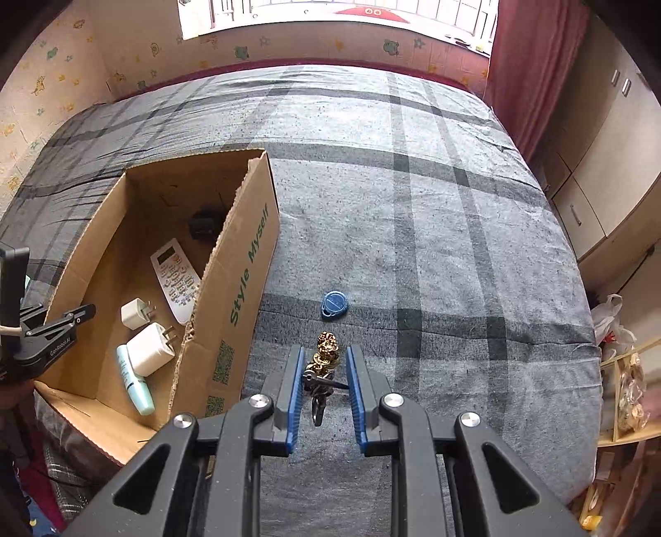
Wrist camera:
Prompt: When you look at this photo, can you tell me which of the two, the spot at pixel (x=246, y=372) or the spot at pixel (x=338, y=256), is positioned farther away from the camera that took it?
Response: spot at pixel (x=338, y=256)

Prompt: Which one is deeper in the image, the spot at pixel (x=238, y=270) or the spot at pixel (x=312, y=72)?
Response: spot at pixel (x=312, y=72)

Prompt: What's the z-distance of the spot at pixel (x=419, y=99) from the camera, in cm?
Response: 52.7

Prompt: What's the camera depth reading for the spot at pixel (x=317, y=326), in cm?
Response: 26.4

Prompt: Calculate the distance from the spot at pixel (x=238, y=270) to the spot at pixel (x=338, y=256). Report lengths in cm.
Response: 13.3

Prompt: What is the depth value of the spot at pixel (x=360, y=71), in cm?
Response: 58.5

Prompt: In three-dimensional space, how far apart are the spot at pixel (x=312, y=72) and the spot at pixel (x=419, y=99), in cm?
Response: 33.0

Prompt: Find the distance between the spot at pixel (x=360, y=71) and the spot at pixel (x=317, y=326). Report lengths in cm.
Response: 79.8

